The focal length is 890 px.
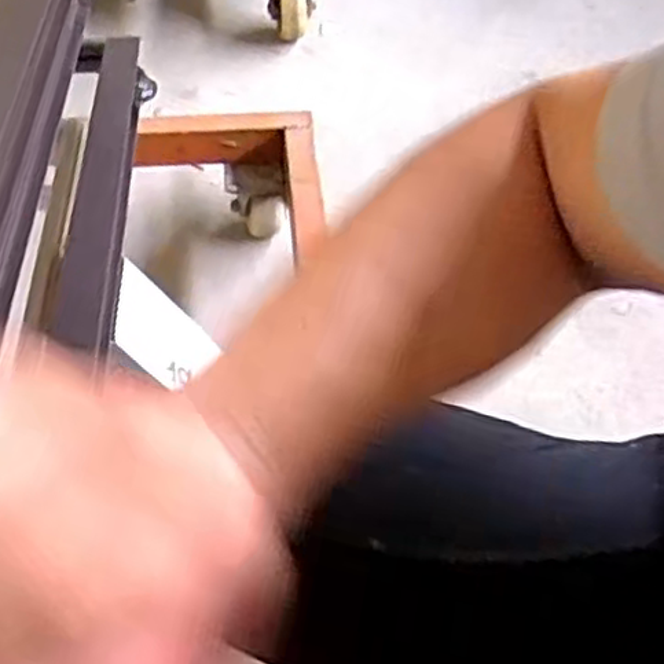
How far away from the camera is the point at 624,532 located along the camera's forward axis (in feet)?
1.76

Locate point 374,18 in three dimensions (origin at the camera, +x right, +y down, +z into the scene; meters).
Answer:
(0.081, -0.585, 1.622)

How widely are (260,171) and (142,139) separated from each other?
156 millimetres

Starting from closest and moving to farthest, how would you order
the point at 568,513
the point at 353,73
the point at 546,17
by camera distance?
1. the point at 568,513
2. the point at 353,73
3. the point at 546,17

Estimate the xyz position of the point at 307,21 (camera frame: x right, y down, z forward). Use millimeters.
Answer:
(-43, -566, 1570)

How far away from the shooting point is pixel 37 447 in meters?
0.22

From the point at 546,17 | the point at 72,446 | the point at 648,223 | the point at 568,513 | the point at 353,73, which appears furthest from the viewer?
the point at 546,17

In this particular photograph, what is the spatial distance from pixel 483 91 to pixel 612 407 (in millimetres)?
606

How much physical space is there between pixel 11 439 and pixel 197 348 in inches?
19.99

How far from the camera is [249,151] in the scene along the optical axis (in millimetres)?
1103

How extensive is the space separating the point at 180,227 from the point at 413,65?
0.49 m

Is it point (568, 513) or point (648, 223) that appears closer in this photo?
point (648, 223)

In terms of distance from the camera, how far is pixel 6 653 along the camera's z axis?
20.1 cm

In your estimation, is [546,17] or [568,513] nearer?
[568,513]

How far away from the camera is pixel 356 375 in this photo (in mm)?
333

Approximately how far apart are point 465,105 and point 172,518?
1309 mm

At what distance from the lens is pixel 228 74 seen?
148.8cm

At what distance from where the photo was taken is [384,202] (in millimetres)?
382

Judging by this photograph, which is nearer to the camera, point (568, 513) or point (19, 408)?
point (19, 408)

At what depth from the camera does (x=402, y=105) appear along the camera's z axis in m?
1.43

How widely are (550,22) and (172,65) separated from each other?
71.0 cm

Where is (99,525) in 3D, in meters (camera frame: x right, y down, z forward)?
(-0.054, 0.044, 0.210)

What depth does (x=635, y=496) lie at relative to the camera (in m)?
0.55
